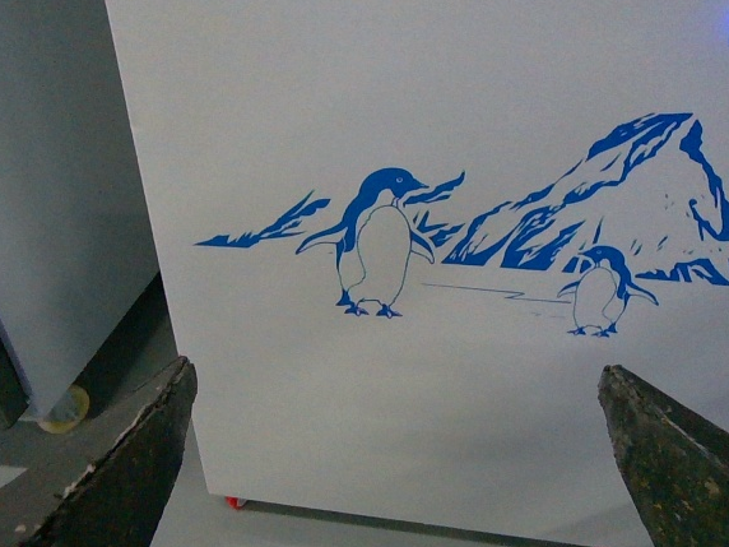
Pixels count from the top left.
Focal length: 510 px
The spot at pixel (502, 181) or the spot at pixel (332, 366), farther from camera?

the spot at pixel (332, 366)

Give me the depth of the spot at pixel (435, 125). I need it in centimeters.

~33.8 centimeters

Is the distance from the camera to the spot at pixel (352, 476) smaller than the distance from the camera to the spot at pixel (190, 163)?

no

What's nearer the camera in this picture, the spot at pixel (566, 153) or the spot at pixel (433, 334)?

the spot at pixel (566, 153)

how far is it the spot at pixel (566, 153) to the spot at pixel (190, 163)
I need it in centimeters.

~26.6 centimeters

